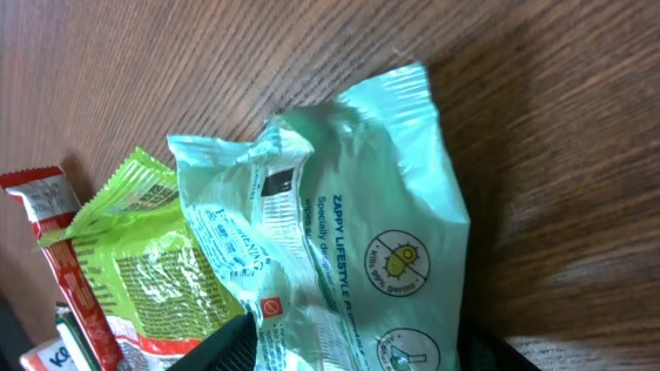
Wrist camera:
Estimate how much forward motion is left before the fingertips come level with the red packet at [36, 187]. Round it.
About 12 cm
What translation of the gripper, in its own frame, lands the fingertips on the pale blue-green packet at [324, 208]? Round it.
1 cm to the left, 4 cm up, 0 cm back
what's the side-to-side gap from the fingers to the red packet at [36, 187]
Round it.
18 cm to the left
